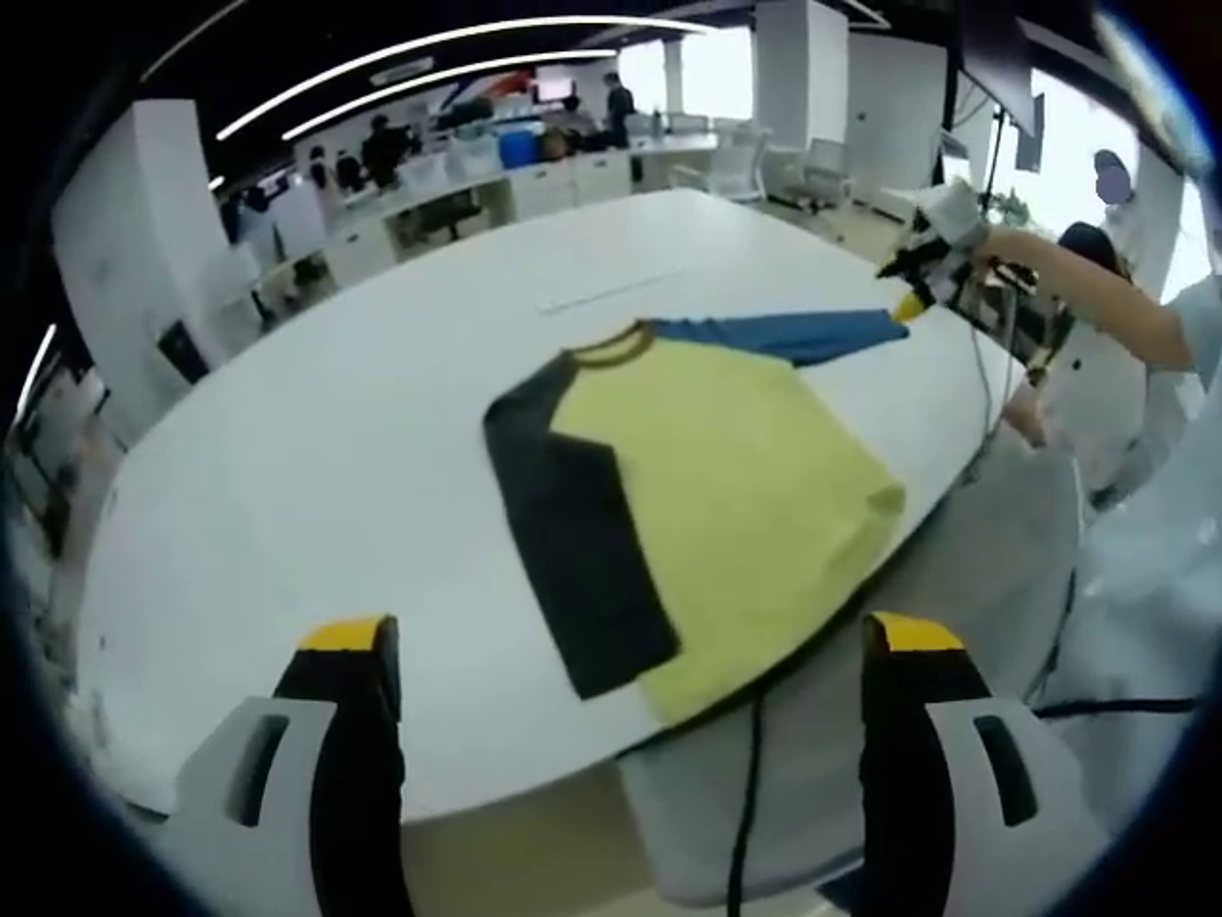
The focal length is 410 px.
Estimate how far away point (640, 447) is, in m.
0.41
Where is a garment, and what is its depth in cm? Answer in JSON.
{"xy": [690, 497], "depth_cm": 36.9}
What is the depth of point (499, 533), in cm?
35.6
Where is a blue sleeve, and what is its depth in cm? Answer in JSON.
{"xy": [808, 339], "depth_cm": 53.2}
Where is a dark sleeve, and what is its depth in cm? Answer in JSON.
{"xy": [562, 491], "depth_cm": 37.1}
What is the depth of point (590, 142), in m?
2.09
